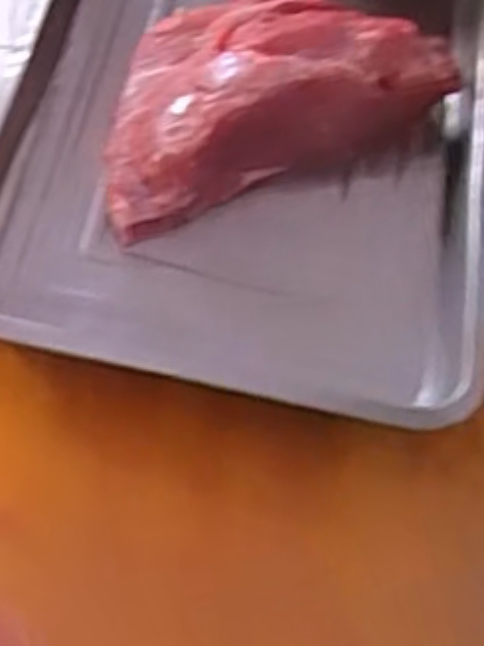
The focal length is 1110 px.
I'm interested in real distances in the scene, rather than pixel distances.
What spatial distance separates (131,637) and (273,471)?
0.344 feet

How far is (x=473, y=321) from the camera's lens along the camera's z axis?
0.585 metres

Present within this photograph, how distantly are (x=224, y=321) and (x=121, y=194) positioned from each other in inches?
3.56

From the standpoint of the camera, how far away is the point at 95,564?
56.4cm

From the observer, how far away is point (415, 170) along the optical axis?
2.264 ft

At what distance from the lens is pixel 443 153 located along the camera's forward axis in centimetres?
69.2

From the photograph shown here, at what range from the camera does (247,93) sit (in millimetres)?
612

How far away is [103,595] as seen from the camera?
1.833 ft

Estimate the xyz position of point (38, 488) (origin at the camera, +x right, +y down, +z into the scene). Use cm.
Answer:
(-10.3, 8.2, 57.5)

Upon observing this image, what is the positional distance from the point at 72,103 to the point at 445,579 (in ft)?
1.099

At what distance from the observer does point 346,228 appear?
665mm

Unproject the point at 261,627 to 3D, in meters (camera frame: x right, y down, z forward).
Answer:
(0.009, 0.143, 0.558)

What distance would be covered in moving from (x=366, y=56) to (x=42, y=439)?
0.281 metres

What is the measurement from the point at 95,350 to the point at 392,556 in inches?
7.00

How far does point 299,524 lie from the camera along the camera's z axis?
1.894 ft

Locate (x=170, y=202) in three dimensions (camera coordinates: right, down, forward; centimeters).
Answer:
(-4.0, -6.8, 61.9)

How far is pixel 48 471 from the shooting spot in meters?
0.578
